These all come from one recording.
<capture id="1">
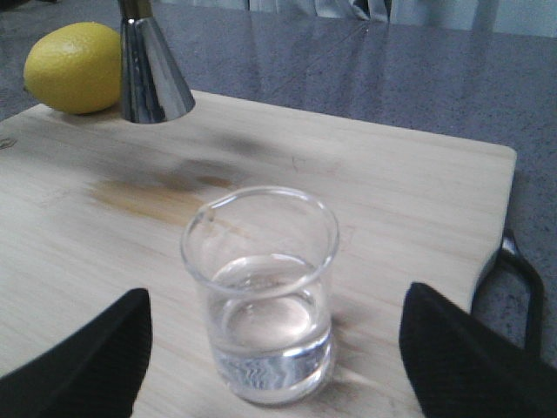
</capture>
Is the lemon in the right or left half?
left
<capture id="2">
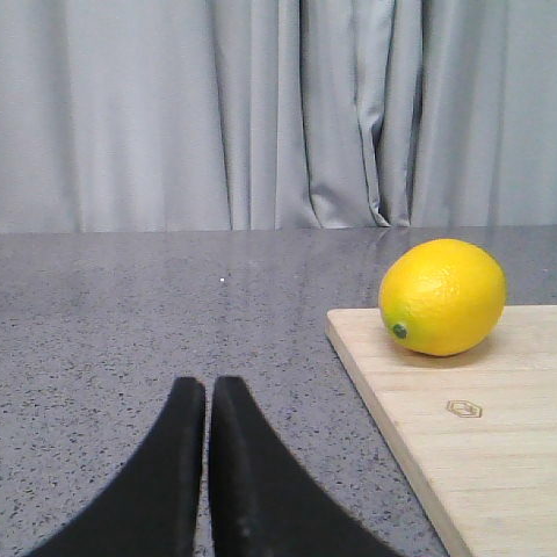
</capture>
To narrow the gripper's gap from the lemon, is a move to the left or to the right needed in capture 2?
right
